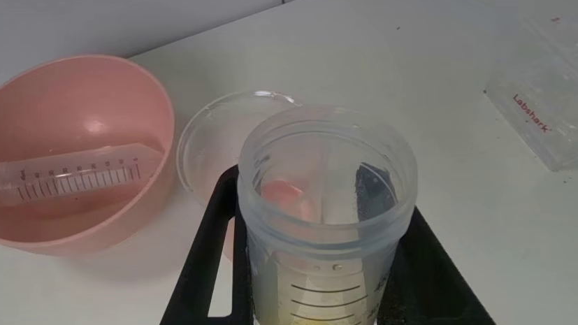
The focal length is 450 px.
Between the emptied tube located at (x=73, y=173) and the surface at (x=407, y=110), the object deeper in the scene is the surface at (x=407, y=110).
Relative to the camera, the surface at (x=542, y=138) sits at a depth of 35 centimetres.
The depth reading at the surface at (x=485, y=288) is 30 centimetres.
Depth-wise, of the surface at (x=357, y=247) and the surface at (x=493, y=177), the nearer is the surface at (x=357, y=247).
